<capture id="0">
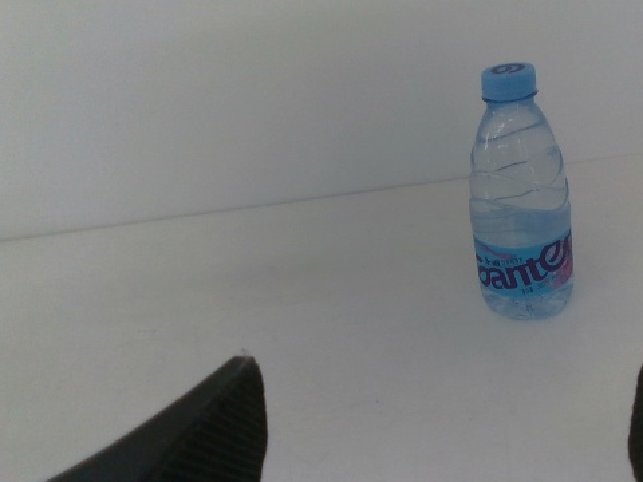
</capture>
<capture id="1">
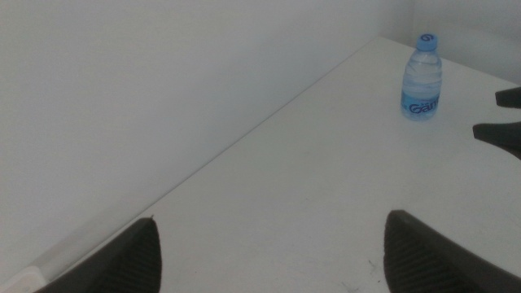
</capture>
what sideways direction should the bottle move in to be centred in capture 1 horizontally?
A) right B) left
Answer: B
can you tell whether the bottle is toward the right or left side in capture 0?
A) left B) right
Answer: B
